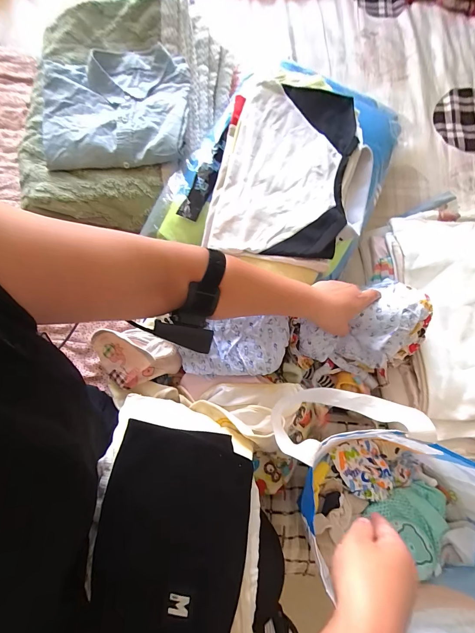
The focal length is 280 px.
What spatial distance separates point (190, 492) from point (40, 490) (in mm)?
163

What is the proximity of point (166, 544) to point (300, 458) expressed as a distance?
19.1 centimetres

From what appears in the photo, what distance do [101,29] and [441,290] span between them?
832 mm

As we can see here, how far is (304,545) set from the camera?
46.8cm

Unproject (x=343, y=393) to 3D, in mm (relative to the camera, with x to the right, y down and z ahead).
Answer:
(134, 100, 357)

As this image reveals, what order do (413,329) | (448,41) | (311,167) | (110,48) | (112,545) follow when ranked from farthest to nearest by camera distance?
(448,41), (110,48), (311,167), (413,329), (112,545)

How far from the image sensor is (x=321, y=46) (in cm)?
80.7

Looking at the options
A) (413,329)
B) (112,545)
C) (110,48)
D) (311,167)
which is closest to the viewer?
(112,545)

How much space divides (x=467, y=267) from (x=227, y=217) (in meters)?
0.436

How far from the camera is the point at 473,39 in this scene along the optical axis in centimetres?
81.2

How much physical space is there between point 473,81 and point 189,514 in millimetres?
1127

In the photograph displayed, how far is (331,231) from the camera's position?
46.6 cm

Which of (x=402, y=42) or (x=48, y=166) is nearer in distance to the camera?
(x=48, y=166)

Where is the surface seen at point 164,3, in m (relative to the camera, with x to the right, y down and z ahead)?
(-0.142, -0.588, 0.578)

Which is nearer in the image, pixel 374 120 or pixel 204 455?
pixel 204 455

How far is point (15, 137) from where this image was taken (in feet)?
2.248

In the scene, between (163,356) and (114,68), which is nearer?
(163,356)

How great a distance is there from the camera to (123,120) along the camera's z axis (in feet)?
1.786

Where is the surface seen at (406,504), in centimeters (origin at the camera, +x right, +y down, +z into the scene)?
(25.0, 28.2, 40.8)

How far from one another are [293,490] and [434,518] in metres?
0.206

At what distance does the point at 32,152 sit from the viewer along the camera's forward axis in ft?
1.838

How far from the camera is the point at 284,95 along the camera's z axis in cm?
54.2

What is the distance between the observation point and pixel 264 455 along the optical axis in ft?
1.516
